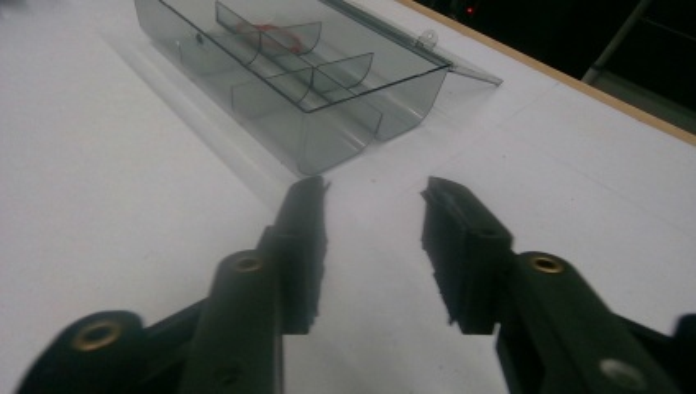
What's the as-the-crow-flies distance from the box at (312, 81) to the point at (416, 373)? Use m. A rough figure will do. Return JSON.

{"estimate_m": 0.18}

Which of the point at (576, 247) and the box at (312, 81) is the camera farther from? Return JSON.

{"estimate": "box at (312, 81)"}

Find the depth of the point at (368, 33). Use m. A rough figure will do. Return JSON.

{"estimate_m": 0.26}

Quick one: depth of the point at (603, 33)? Use m. A rough figure will do. Return JSON.

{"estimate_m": 1.31}

How much is the distance from the point at (604, 135) to the point at (258, 204)? Use m. A rough figure will do. Return JSON.

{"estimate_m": 0.30}

distance from camera to the point at (604, 135)? Use m. A rough figure will do. Return JSON.

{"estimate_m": 0.30}

Depth-wise, the point at (301, 145) or the point at (416, 373): which comes first? Return JSON.

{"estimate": "point at (416, 373)"}

